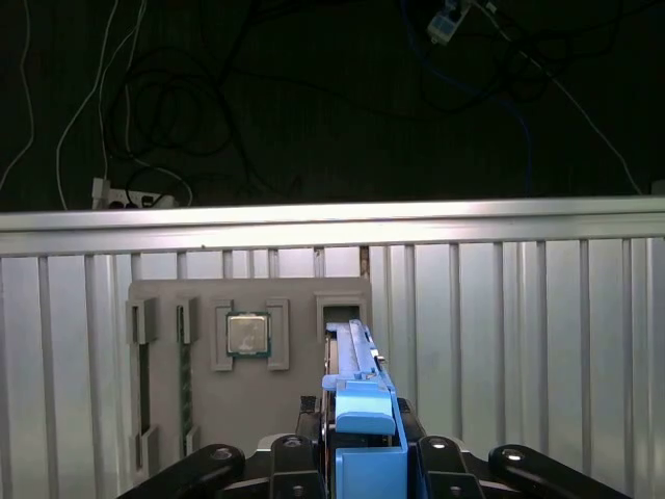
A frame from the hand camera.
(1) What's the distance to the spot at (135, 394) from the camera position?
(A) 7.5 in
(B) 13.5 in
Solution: B
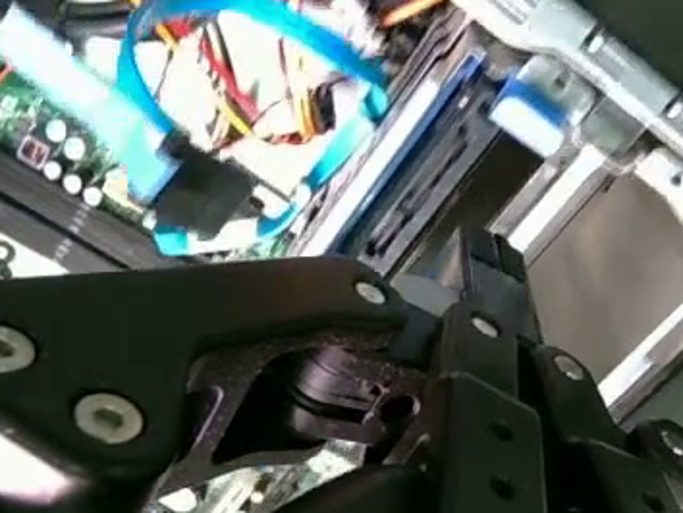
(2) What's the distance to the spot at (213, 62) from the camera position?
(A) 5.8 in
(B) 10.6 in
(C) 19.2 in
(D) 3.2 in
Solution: B
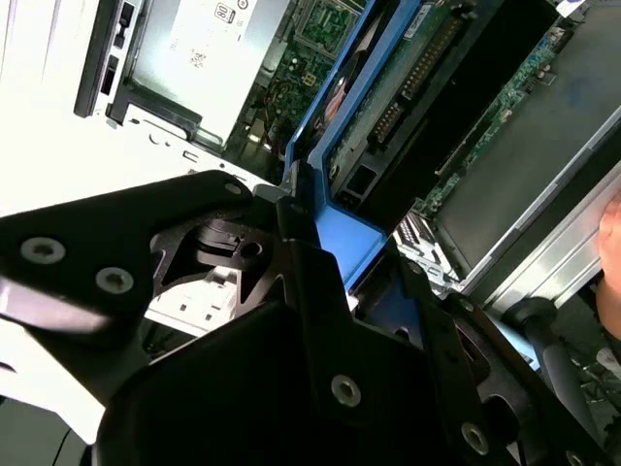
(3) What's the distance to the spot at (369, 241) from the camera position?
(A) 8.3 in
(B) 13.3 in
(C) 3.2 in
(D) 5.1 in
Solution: D
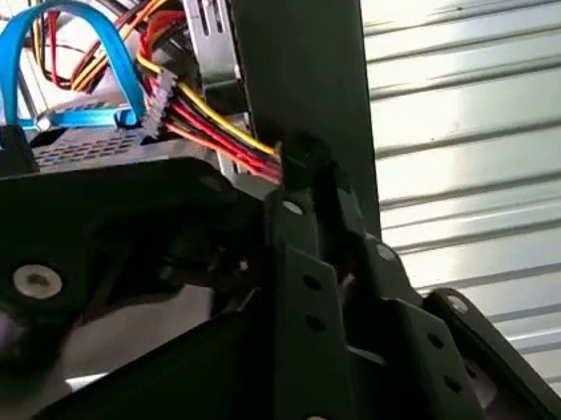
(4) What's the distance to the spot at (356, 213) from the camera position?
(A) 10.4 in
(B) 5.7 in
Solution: B
